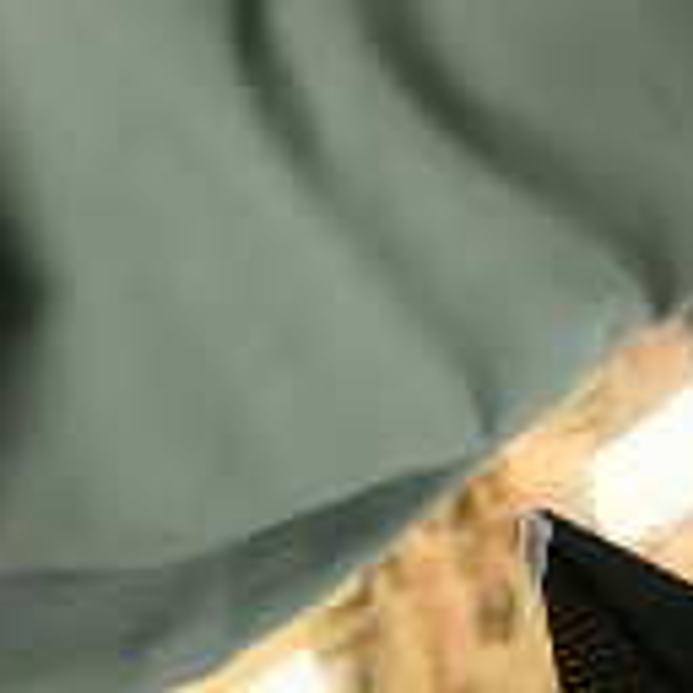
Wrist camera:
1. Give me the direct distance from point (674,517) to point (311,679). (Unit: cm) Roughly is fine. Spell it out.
eighteen centimetres
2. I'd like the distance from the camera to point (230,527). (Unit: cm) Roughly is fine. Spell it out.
thirty-three centimetres
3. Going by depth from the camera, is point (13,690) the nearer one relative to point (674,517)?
yes
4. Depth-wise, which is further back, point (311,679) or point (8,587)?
point (311,679)
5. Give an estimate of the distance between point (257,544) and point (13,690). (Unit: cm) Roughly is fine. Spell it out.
eight centimetres
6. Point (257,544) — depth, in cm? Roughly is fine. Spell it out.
thirty-six centimetres
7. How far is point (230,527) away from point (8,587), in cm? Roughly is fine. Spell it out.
six centimetres
